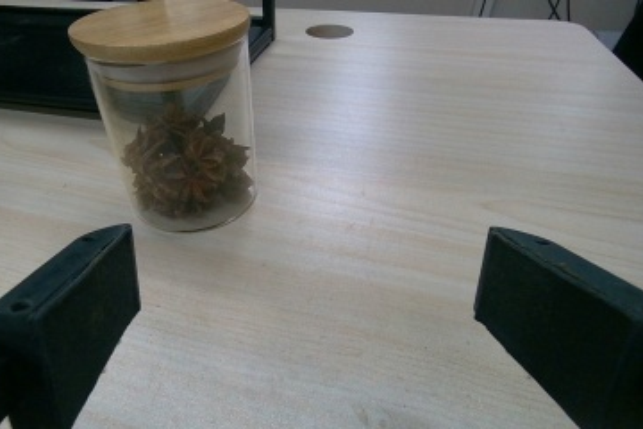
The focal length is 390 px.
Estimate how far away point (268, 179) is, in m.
0.211
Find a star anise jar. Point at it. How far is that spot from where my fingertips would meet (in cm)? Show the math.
Where the fingertips would meet: at (299, 237), depth ≈ 11.2 cm
Star anise jar: at (163, 49), depth ≈ 12.6 cm
Forward = object depth - fingertip depth = 12.6 - 11.2 = 1.4 cm
Right of the fingertips ≈ -4.3 cm
Down from the fingertips ≈ -6.0 cm
Distance = sqrt(forward^2 + right^2 + down^2) = sqrt(1.4^2 + (-4.3)^2 + (-6.0)^2) = 7.5 cm
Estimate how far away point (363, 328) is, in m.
0.142
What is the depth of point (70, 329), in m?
0.063
